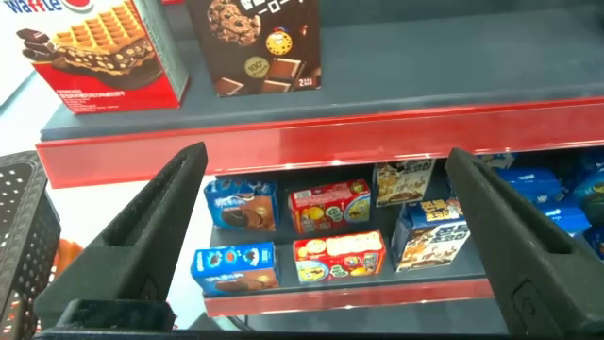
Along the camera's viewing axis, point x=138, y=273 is 0.074 m out.
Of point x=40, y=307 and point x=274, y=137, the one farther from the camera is point x=274, y=137.
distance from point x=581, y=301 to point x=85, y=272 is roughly 0.111 m
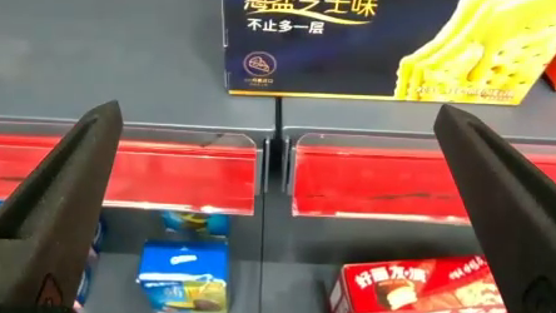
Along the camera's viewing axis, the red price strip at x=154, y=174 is 0.217 m out.
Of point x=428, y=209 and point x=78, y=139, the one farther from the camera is point x=428, y=209.
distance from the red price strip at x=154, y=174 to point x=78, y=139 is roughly 0.123 m
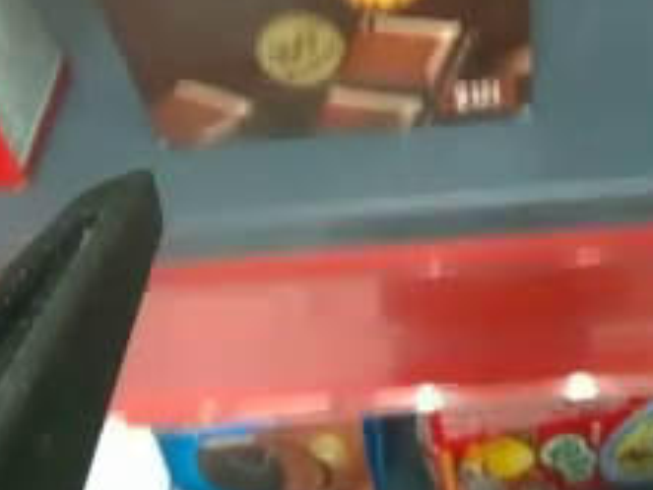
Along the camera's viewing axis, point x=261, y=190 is 0.210 m out.
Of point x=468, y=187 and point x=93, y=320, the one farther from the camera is point x=468, y=187.
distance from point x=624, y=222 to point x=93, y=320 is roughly 0.123 m
